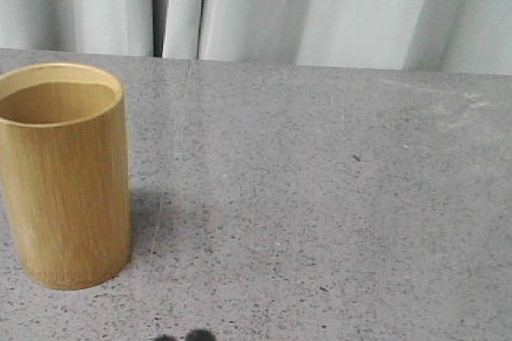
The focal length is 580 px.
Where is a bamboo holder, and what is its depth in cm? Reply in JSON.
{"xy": [53, 171], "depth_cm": 32.5}
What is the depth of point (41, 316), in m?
0.371
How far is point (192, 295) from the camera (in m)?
0.388
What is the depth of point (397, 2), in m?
0.627
